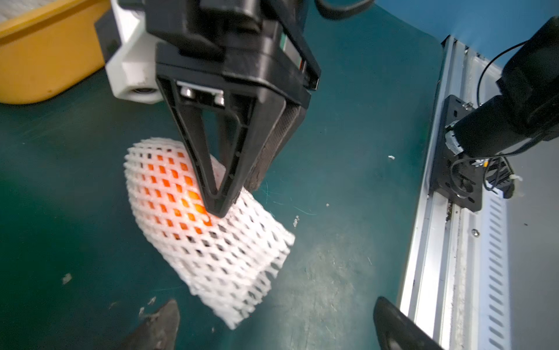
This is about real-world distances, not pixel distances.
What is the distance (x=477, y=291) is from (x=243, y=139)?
0.30 metres

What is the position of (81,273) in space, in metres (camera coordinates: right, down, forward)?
(-0.145, 0.061, 0.145)

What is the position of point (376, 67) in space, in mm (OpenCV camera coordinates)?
(165, -182, 323)

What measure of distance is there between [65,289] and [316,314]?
19.4cm

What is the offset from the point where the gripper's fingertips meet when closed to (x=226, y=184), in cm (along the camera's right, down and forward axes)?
(-2.9, -5.1, 1.6)

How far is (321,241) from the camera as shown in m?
0.20

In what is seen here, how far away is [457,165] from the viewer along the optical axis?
0.26m

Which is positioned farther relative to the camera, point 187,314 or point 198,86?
point 187,314

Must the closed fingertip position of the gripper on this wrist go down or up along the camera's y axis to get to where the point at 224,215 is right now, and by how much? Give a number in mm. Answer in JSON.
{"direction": "up", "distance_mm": 33}

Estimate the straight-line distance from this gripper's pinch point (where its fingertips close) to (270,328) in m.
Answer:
0.09

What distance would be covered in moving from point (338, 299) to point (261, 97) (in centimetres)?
17.8

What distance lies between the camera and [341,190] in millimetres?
223

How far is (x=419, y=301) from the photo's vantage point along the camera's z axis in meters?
0.20

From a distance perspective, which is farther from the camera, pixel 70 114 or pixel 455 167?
pixel 455 167

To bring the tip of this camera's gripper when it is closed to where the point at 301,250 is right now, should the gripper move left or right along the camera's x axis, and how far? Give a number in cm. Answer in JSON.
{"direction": "right", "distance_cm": 2.4}

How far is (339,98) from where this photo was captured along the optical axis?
0.904 ft

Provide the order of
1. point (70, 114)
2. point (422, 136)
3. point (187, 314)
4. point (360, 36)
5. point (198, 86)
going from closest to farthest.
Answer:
point (198, 86), point (187, 314), point (70, 114), point (422, 136), point (360, 36)

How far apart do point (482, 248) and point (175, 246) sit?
0.34 m

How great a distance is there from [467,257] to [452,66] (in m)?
0.34

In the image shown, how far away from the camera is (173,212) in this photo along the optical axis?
0.388ft

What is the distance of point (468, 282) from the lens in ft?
0.72

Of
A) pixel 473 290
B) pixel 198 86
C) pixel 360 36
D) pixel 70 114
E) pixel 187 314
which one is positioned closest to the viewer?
pixel 198 86

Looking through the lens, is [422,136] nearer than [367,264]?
No

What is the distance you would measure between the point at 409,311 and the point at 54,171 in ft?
1.13

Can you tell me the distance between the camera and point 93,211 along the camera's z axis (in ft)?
0.53

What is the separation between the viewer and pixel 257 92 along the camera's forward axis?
0.08m

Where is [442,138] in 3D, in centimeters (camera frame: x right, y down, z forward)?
(23.9, -6.2, 28.0)
